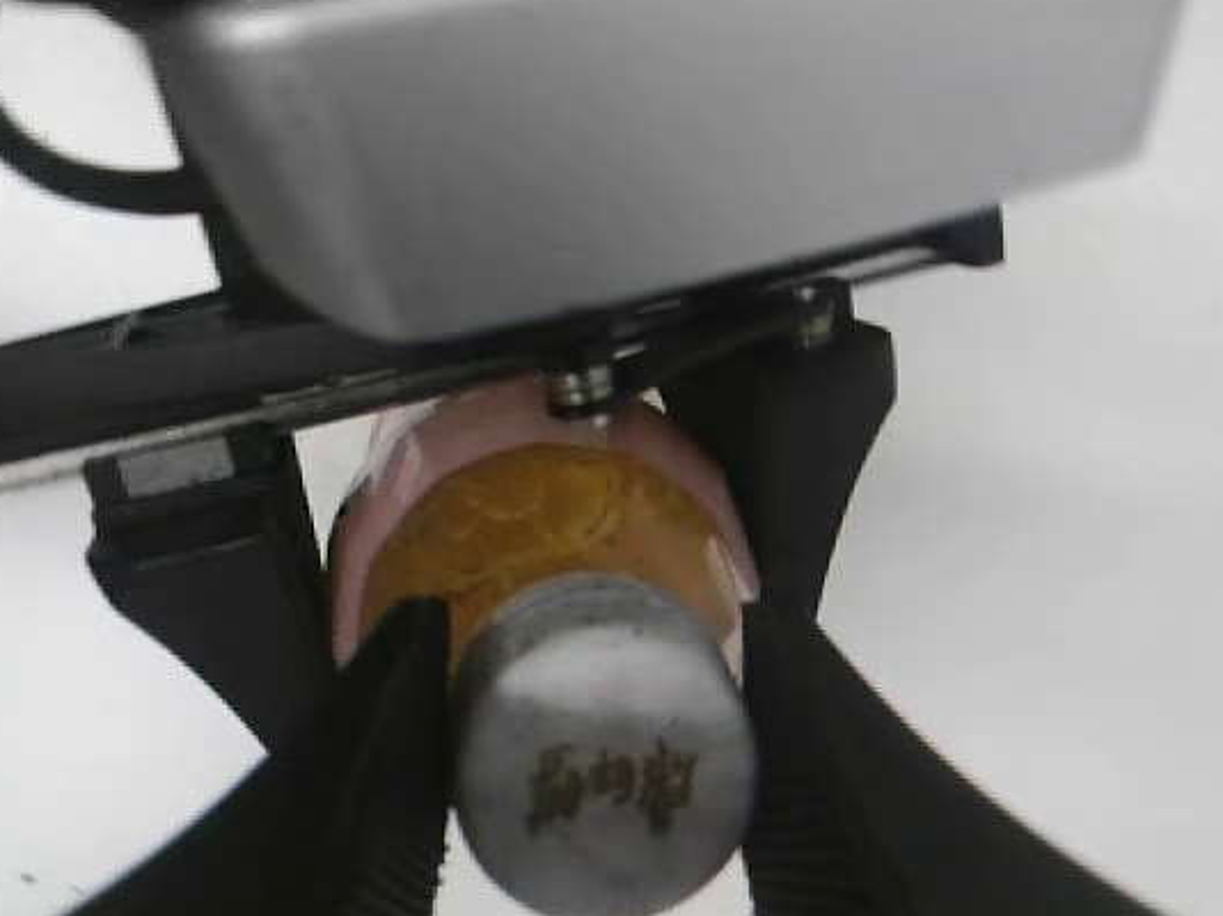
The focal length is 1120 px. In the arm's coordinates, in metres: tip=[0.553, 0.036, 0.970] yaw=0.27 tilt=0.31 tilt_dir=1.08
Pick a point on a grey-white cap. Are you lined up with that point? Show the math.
Grey-white cap: pixel (603, 788)
Spot straight below the gripper: (601, 690)
Offset right in the picture ≈ -0.004 m
Offset up in the picture ≈ 0.001 m
Picture right, in the arm's axes = (cos(yaw), sin(yaw)) = (cos(0.27), sin(0.27)) = (0.964, 0.267)
Picture up, in the arm's axes = (-sin(yaw), cos(yaw)) = (-0.267, 0.964)
Move = offset right × picture right + offset up × picture up = -0.004 × (0.964, 0.267) + 0.001 × (-0.267, 0.964) = (-0.004, 0.000) m
Goal = tip + move = (0.553, 0.036) + (-0.004, 0.000) = (0.549, 0.036) m
Distance to move = √((-0.004)² + 0.000²) = 0.004 m
Lined up (within 0.02 m)? 0.004 < 0.02, so yes
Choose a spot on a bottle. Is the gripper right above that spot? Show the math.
Bottle: pixel (585, 553)
Spot straight below the gripper: (601, 690)
Offset right in the picture ≈ 0.001 m
Offset up in the picture ≈ 0.012 m
Picture right, in the arm's axes = (cos(yaw), sin(yaw)) = (cos(0.27), sin(0.27)) = (0.964, 0.267)
Picture up, in the arm's axes = (-sin(yaw), cos(yaw)) = (-0.267, 0.964)
Move = offset right × picture right + offset up × picture up = 0.001 × (0.964, 0.267) + 0.012 × (-0.267, 0.964) = (-0.002, 0.012) m
Goal = tip + move = (0.553, 0.036) + (-0.002, 0.012) = (0.551, 0.048) m
Distance to move = √((-0.002)² + 0.012²) = 0.012 m
Lined up (within 0.02 m)? 0.012 < 0.02, so yes
